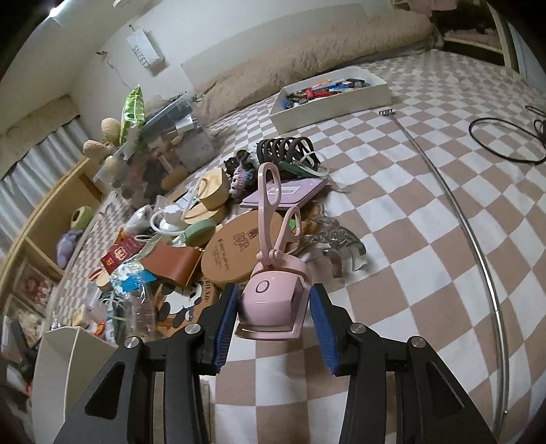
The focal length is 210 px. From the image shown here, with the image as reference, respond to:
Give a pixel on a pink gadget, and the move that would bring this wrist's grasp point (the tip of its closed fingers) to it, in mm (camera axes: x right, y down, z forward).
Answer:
(273,297), offset (-2, -5, -24)

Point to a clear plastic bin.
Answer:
(163, 150)

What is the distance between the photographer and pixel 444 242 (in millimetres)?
129

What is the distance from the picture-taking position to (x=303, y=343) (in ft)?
0.441

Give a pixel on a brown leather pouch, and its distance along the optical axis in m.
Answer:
(170, 263), 0.220 m

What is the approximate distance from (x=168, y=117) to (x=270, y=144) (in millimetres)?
347

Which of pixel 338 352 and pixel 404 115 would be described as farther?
pixel 404 115

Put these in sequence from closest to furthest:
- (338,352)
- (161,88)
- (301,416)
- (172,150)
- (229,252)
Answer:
(338,352) → (301,416) → (229,252) → (172,150) → (161,88)

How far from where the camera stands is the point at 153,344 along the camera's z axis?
6.8 centimetres

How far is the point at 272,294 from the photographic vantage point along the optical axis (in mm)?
107

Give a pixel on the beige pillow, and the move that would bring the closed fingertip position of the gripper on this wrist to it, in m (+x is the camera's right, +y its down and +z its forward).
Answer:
[306,57], offset (0.133, -0.780, 0.514)

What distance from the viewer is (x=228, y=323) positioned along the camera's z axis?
85 millimetres

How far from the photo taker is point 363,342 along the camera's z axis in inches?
2.60

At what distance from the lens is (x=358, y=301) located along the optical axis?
0.139m

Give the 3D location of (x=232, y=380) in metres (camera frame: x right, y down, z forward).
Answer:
(-0.033, 0.113, 0.135)

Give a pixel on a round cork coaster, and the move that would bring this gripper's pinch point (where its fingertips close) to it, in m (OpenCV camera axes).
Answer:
(235, 250), offset (-0.039, -0.023, 0.071)

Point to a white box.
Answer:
[68,358]

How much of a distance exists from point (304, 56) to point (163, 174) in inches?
28.94

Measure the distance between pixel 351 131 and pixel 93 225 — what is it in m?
1.093

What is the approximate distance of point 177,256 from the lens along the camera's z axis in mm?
225

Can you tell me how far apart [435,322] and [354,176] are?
0.605 feet

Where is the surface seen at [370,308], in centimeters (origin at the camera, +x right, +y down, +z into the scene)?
(6.6, 5.1, 13.1)

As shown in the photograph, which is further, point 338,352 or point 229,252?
point 229,252
